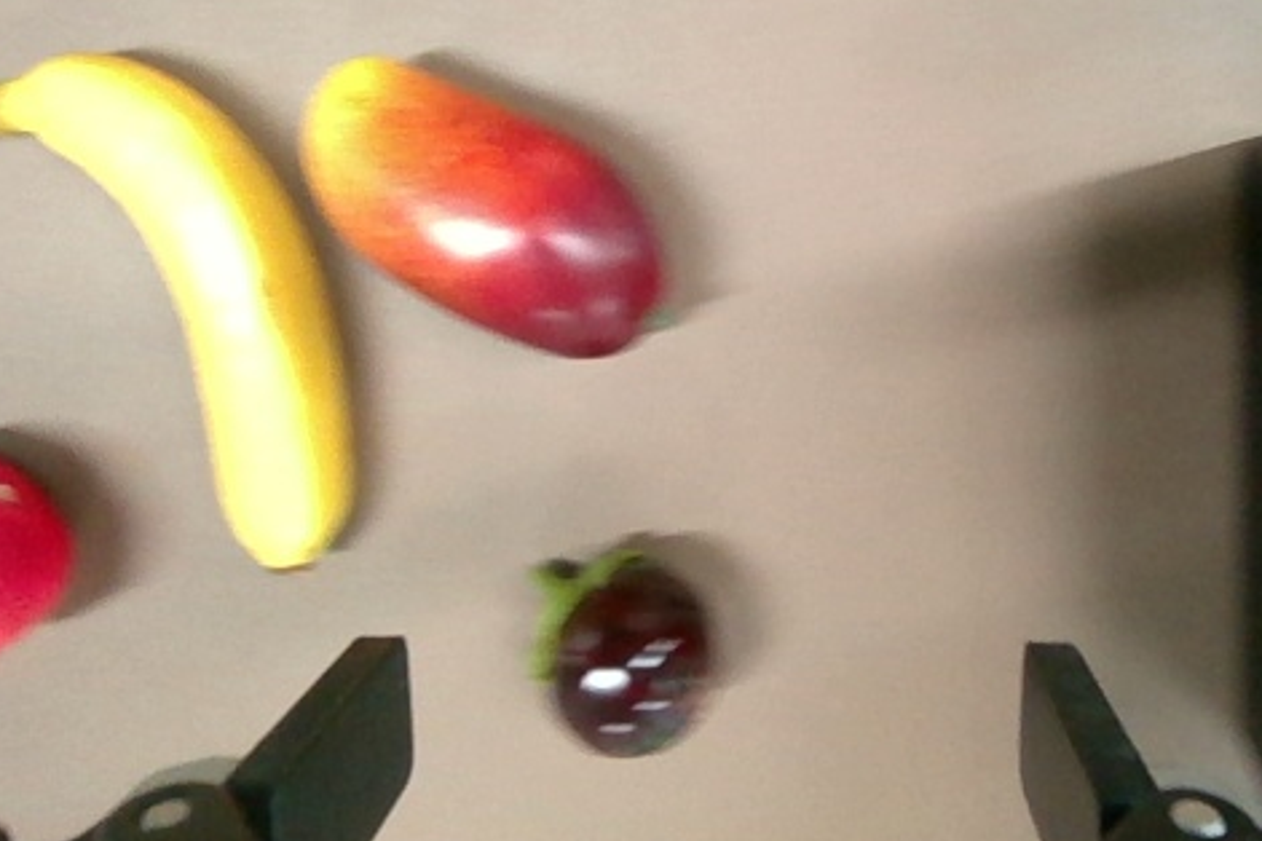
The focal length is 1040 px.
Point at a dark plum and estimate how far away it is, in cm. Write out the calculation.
Location: (625, 652)
Endpoints: (624, 547), (624, 756)
Size in pixels = 756 - 547 = 209 px
Actual size ≈ 6.7 cm
Depth = focal length × actual size / size in pixels = 1040 × 6.7 / 209 = 33.3 cm
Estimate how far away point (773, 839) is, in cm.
39.4
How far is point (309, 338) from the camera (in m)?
0.340
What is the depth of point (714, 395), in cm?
35.9
